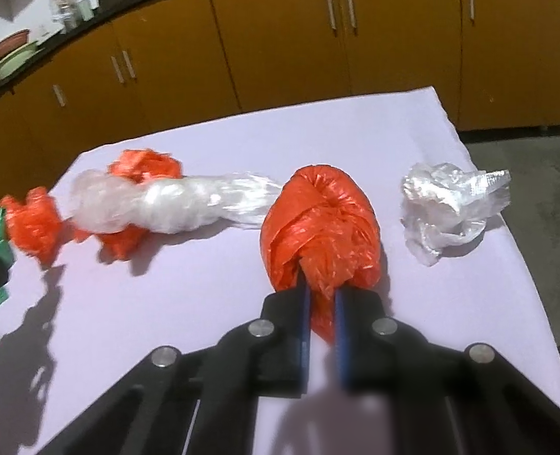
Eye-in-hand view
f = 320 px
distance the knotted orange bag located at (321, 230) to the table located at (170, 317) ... 0.142m.
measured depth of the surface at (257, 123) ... 0.377m.
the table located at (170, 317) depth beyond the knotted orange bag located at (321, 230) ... 0.086m.
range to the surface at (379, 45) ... 0.789m.
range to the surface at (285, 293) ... 0.098m.
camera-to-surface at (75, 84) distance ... 0.973m.
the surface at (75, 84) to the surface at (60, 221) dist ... 1.053m.
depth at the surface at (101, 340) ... 0.201m.
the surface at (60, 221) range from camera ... 0.290m.
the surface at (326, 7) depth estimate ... 0.731m.
